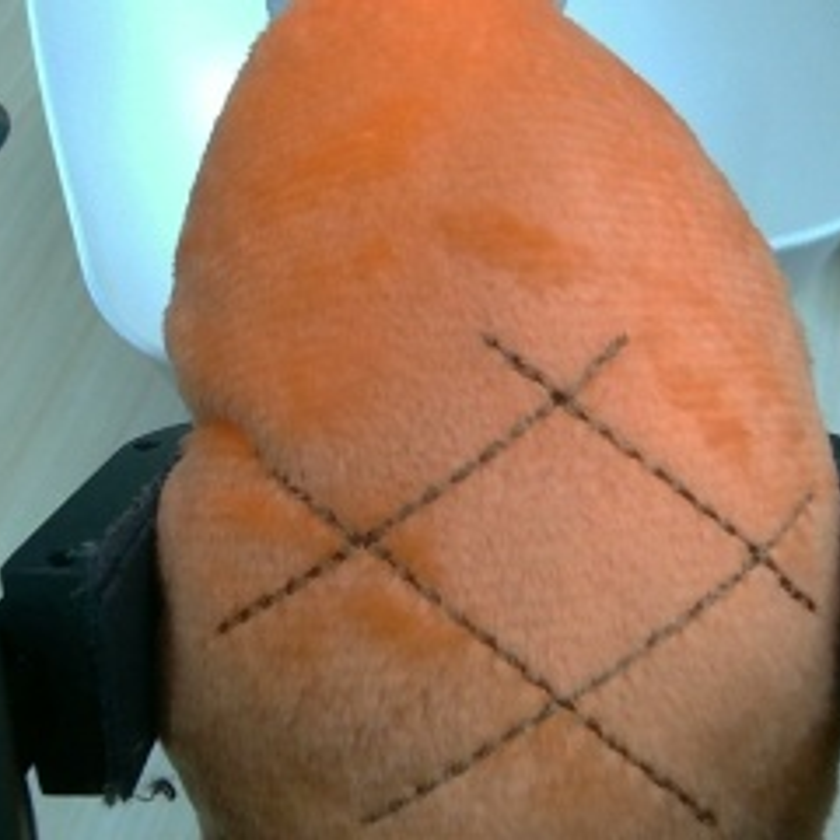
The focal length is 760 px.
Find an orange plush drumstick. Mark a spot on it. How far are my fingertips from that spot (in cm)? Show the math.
Where the fingertips would meet: at (485, 470), depth: about 11.4 cm
Orange plush drumstick: at (498, 523), depth: about 6.1 cm
Forward = object depth - fingertip depth = 6.1 - 11.4 = -5.3 cm
Right of the fingertips: about -0.3 cm
Down from the fingertips: about 0.1 cm
Total distance = sqrt(forward^2 + right^2 + down^2) = sqrt((-5.3)^2 + (-0.3)^2 + 0.1^2) = 5.3 cm
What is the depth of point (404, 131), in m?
0.065
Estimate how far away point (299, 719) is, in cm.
6.3
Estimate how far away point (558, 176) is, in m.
0.065
